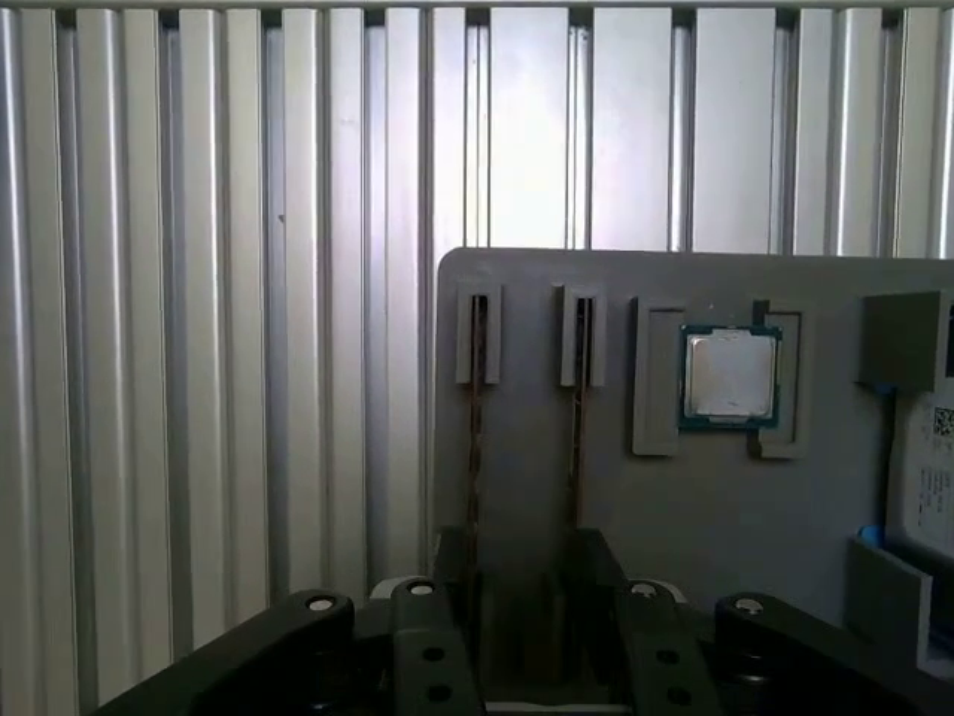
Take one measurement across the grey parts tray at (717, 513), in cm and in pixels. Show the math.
Physical size ≈ 17.1 cm
Edges: (435, 428), (885, 441)
Apparent size = √((885 - 435)² + (441 - 428)²) = 450 px
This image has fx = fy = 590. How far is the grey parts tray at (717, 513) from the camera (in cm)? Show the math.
Distance = focal length × physical size / apparent size = 590 × 17.1 / 450 = 22.4 cm
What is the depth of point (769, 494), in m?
0.224
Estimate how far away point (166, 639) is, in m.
0.238
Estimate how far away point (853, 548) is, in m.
0.222
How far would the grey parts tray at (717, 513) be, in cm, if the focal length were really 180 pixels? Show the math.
Distance = focal length × physical size / apparent size = 180 × 17.1 / 450 = 6.8 cm
